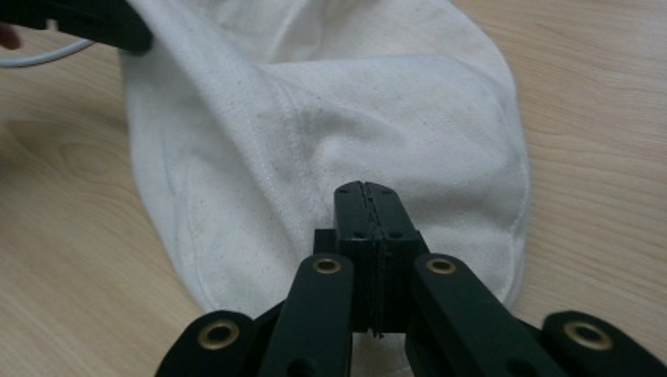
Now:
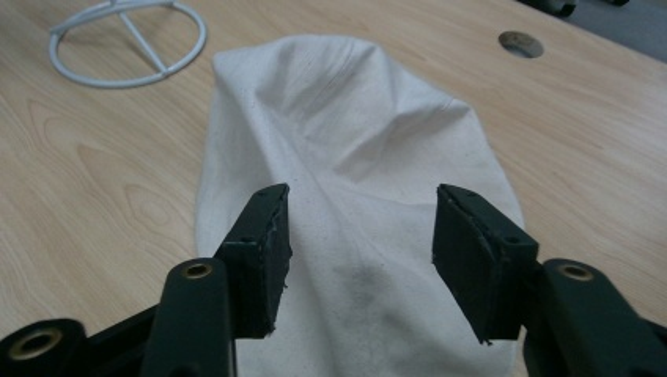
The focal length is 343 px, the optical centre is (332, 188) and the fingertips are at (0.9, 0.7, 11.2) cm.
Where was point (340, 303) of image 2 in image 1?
[276, 152]
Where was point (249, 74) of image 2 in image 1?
out of view
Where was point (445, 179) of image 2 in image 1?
[405, 46]
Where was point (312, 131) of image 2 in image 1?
[227, 18]
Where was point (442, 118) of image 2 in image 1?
out of view
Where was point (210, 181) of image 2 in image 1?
[135, 117]
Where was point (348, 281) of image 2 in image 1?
[279, 129]
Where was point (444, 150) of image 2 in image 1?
[391, 14]
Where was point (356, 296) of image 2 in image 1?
[292, 145]
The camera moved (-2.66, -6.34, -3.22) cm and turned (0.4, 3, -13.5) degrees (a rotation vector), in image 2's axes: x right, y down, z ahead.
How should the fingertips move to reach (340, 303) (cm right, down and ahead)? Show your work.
Match in image 1: (276, 152)
Lens distortion: small
Corrected for the turn = (276, 152) rotated by (-0.4, -3, 13.5) degrees = (267, 140)
Disparity in y = 140 − 303 = -163 px
Pixels from centre = 140 − 188 = -48 px
Depth = (focal length × move down − pixels from centre × move ahead) / disparity = (343 × (-6.34) − (-48) × (-3.22)) / (-163) = (-2174.62 − 154.56) / (-163) = -2329.18 / (-163) = 14.3 cm
Right of the camera = (x − centre x) × depth / focal length = (340 − 332) × 14.3 / 343 = 0.3 cm
Down from the camera = (y − centre y) × depth / focal length = (303 − 188) × 14.3 / 343 = 4.8 cm
From the fingertips = (right, down, depth) − fingertips = (0.3, 4.8, 14.3) − (0.9, 0.7, 11.2) = (-0.6, 4.1, 3.1) cm
If I closed now, would that point be between the fingertips? no
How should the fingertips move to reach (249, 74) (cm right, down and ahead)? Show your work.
Match in image 1: out of view, so can't triangulate
Estimated depth ≈ 19.5 cm
Right of the camera = (x − centre x) × depth / focal length = (249 − 332) × 19.5 / 343 = -4.7 cm
Down from the camera = (y − centre y) × depth / focal length = (74 − 188) × 19.5 / 343 = -6.5 cm
From the fingertips = (right, down, depth) − fingertips = (-4.7, -6.5, 19.5) − (0.9, 0.7, 11.2) = (-5.6, -7.2, 8.3) cm
If I closed now, would that point be between the fingertips? no
